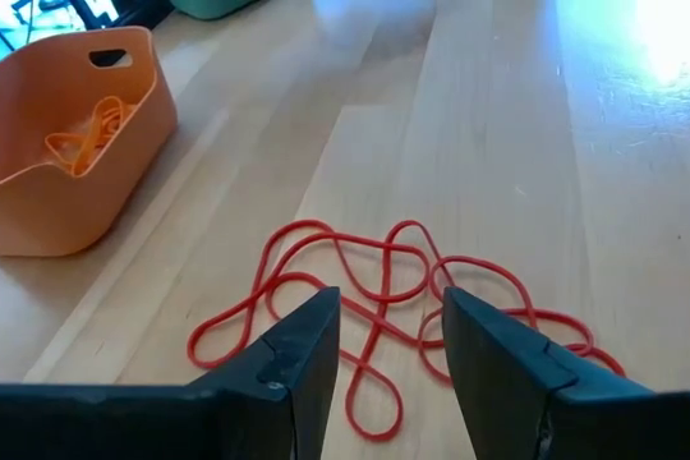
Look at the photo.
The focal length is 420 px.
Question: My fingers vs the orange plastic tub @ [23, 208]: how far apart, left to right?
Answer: Left 16.1 cm.

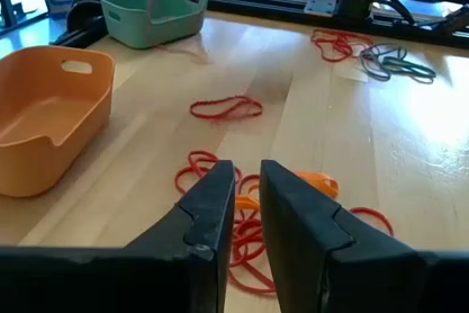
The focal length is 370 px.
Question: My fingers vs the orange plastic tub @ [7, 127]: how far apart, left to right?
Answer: Left 20.0 cm.

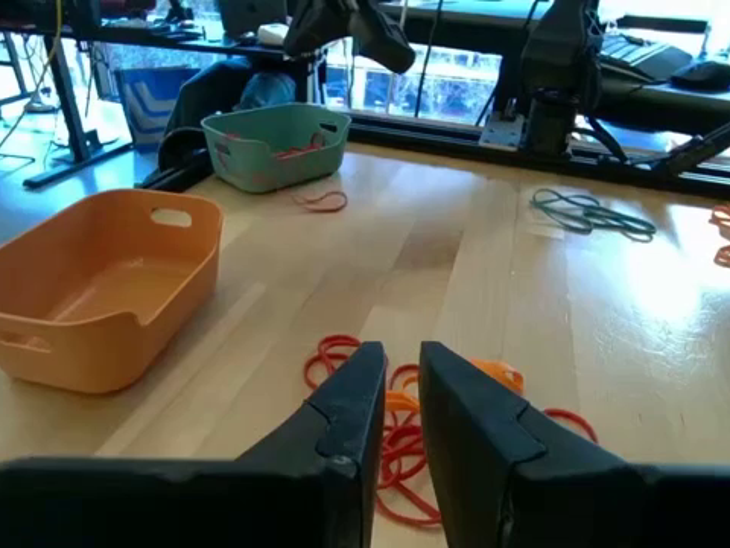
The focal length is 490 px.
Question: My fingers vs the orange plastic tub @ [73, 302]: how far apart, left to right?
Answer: Left 20.1 cm.

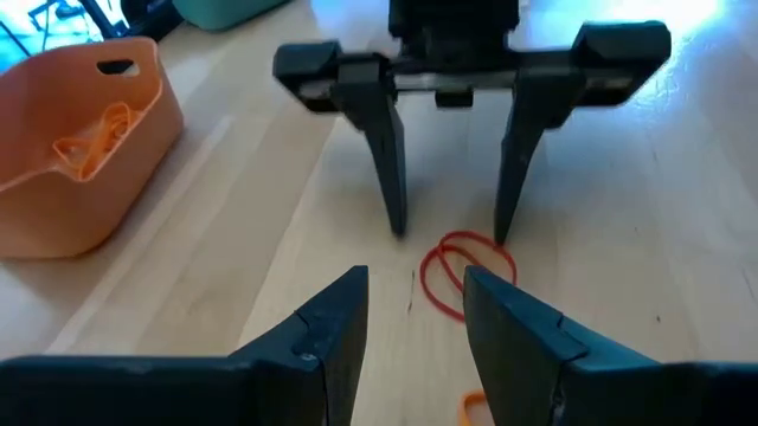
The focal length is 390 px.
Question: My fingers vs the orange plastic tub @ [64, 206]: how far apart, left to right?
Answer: Left 16.9 cm.

